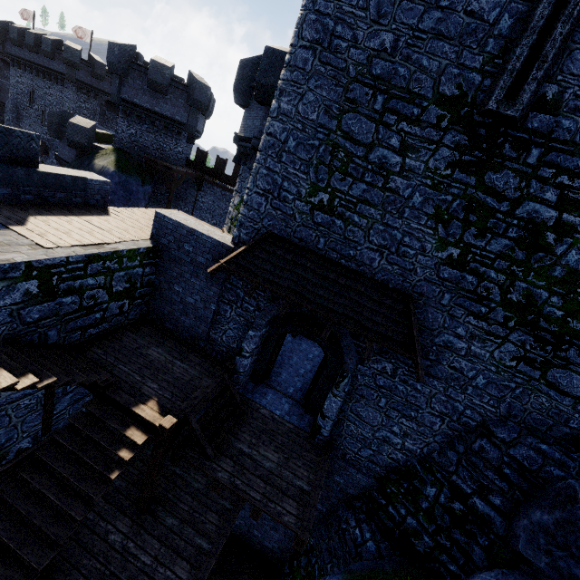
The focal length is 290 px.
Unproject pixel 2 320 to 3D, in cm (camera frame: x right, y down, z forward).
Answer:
(-612, 65, 617)

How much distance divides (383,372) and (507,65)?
754 cm

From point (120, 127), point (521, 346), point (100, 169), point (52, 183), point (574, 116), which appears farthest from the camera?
point (120, 127)

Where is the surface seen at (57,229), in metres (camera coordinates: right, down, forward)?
(-6.32, -1.64, 7.89)

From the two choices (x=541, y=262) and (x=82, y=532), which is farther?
(x=82, y=532)

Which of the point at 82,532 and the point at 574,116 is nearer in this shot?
the point at 574,116

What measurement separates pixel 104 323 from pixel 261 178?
6451 millimetres

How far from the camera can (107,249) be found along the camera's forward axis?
799 centimetres

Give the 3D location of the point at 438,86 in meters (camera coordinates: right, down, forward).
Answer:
(3.29, -4.51, 6.43)

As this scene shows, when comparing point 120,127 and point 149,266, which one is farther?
point 120,127

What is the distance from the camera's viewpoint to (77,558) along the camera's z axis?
673 centimetres

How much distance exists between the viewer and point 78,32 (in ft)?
131

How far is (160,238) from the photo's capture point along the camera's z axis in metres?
9.62

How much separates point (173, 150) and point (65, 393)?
20.9 meters

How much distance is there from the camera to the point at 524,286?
677 cm

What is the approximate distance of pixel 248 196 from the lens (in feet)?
28.0

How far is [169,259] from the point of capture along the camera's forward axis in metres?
9.70

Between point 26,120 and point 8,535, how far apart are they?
47.4 m

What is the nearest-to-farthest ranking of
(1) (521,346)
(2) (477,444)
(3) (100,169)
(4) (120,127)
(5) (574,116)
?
1. (5) (574,116)
2. (1) (521,346)
3. (2) (477,444)
4. (3) (100,169)
5. (4) (120,127)

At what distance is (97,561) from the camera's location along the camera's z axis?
680cm

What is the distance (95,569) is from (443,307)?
10.3m

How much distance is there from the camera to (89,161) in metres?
21.5

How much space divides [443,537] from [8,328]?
38.8ft
